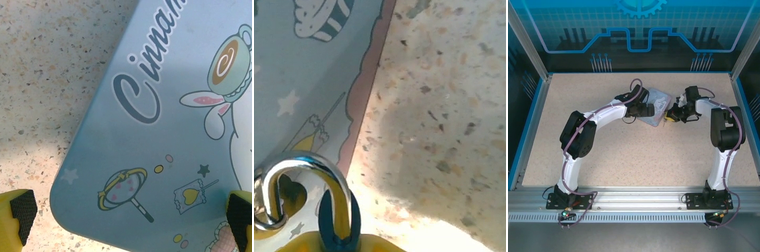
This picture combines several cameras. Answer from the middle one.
Q1. How far into the scene is pixel [480, 43], counting from the camera? Tell me briefly.
A1. Roughly 0.077 m.

Q2. Need depth of the padlock @ [339, 223] from the camera. Tell me briefly.
A2. 0.081 m or so.

Q3. What's the length of the vector from pixel [279, 32] to the padlock @ [339, 223]? Tell me briefly.
A3. ~0.050 m

Q4. please estimate depth for pixel [478, 57]
Tell me briefly.
A4. It's 0.078 m away.

Q5. For the log: distance between pixel [424, 85] and pixel [444, 91]? Tell me briefly.
A5. That's roughly 0.006 m.

